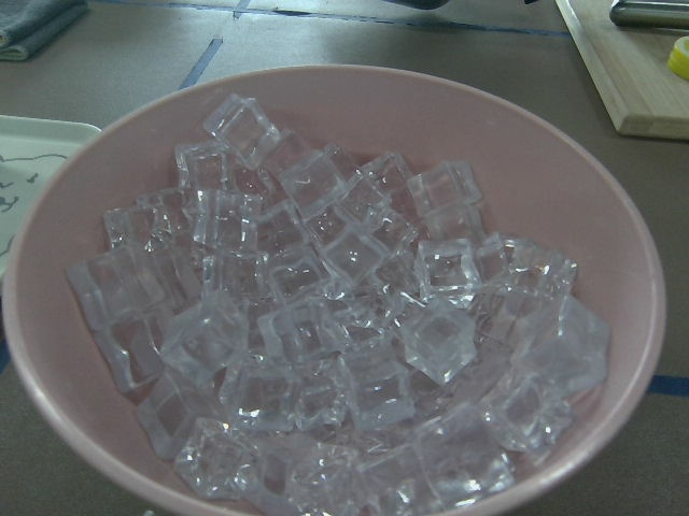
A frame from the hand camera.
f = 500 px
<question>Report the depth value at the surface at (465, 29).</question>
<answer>around 19.7 in</answer>
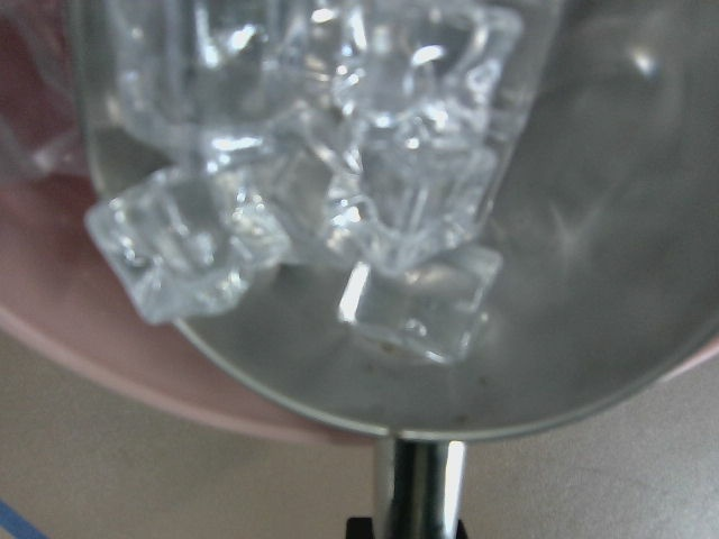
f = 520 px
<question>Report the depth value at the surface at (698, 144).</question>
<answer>around 3.7 in</answer>
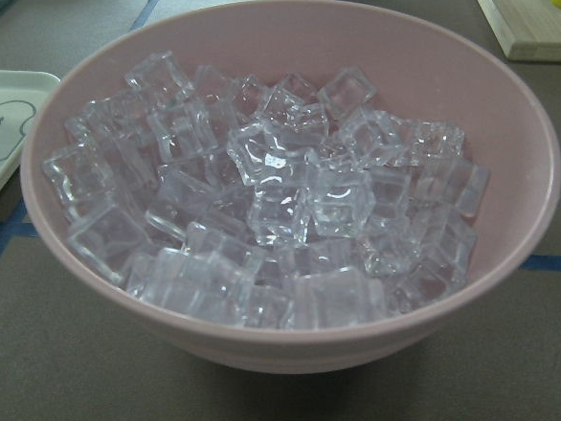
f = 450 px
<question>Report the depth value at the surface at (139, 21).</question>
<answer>around 17.3 in</answer>
